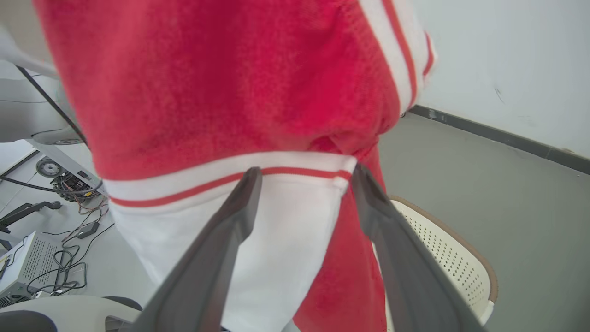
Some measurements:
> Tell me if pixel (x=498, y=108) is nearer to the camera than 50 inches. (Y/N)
Y
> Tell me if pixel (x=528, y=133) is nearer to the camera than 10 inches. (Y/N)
N
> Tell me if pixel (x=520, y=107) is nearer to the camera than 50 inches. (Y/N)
Y
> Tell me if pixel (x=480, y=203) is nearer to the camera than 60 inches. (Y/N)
Y
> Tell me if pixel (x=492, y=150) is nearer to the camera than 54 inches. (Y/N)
Y
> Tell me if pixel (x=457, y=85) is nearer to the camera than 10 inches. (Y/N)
N
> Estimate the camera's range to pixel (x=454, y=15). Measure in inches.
25.0 inches
